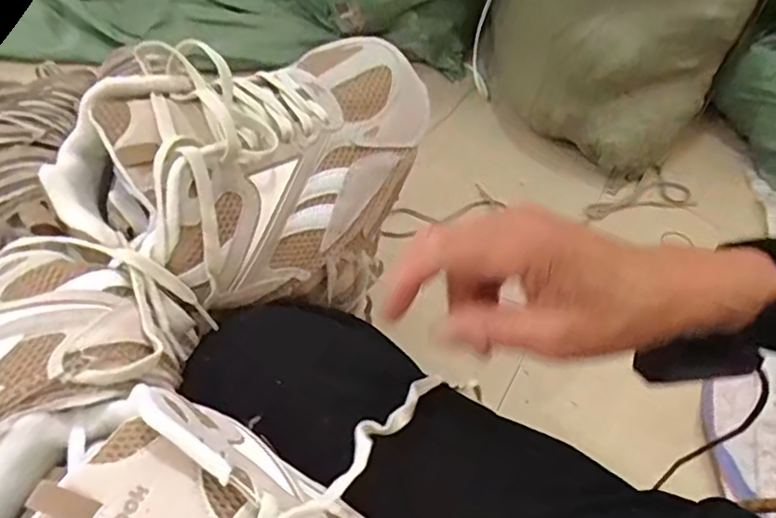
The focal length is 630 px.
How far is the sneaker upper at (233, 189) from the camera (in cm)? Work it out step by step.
Opposite edges: (40, 172), (409, 172)
Physical size ~ 22.8 cm
Size in pixels = 409 - 40 = 369 px
Distance from the camera = focal length * physical size / size in pixels = 630 * 22.8 / 369 = 38.9 cm
